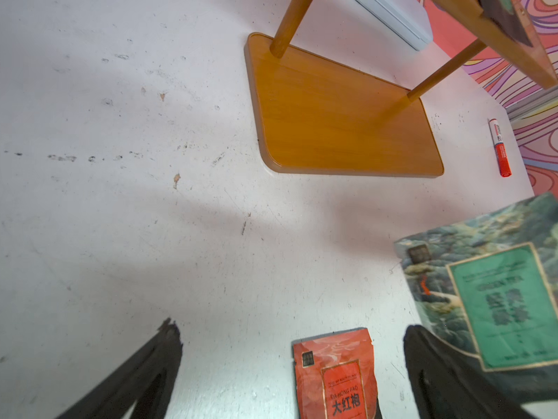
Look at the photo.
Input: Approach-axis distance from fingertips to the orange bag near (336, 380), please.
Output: Something like 1.6 in.
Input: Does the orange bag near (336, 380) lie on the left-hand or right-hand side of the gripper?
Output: Should be right.
